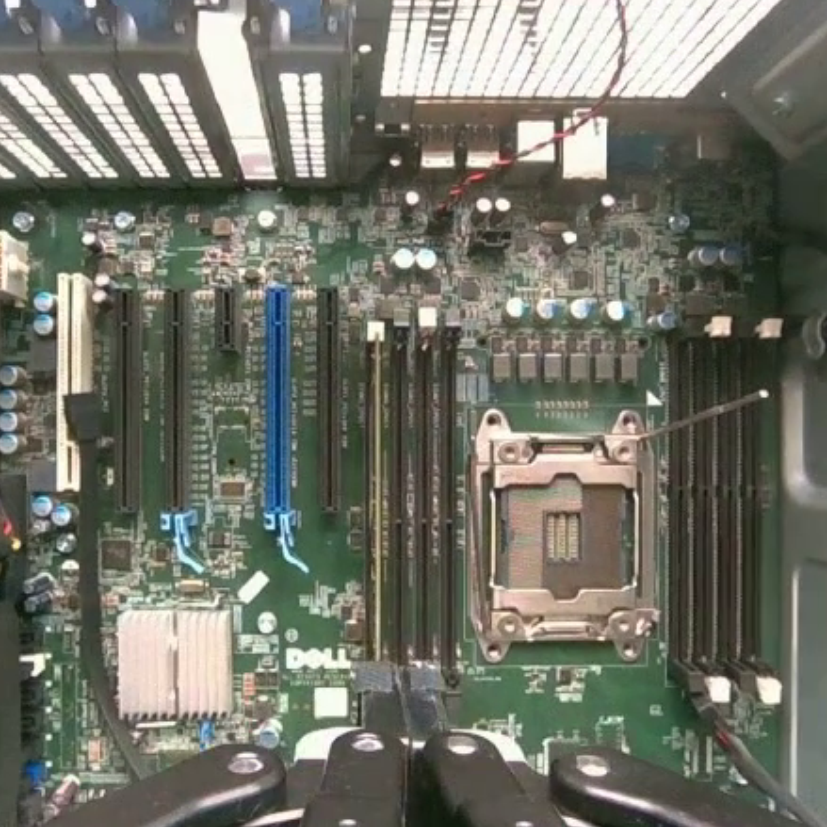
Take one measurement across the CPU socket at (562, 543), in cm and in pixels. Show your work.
Real span ≈ 8.3 cm
Edge pixels: (561, 435), (564, 640)
Apparent span = √((564 - 561)² + (640 - 435)²) = 205 px
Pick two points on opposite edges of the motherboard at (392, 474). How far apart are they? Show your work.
Real span ≈ 30.7 cm
Edge pixels: (29, 481), (777, 468)
Apparent span = √((777 - 29)² + (481 - 468)²) = 748 px
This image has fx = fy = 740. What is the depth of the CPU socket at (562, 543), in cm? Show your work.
Distance = focal length · real span / apparent span = 740 · 8.3 / 205 = 30.0 cm
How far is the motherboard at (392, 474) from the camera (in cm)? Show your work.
Distance = focal length · real span / apparent span = 740 · 30.7 / 748 = 30.4 cm
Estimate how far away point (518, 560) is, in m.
0.30
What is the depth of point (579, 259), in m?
0.31
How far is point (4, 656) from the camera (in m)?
0.27
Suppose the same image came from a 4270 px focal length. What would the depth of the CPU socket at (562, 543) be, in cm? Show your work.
Distance = focal length · real span / apparent span = 4270 · 8.3 / 205 = 172.9 cm
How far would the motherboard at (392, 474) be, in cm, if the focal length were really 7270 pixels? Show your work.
Distance = focal length · real span / apparent span = 7270 · 30.7 / 748 = 298.4 cm
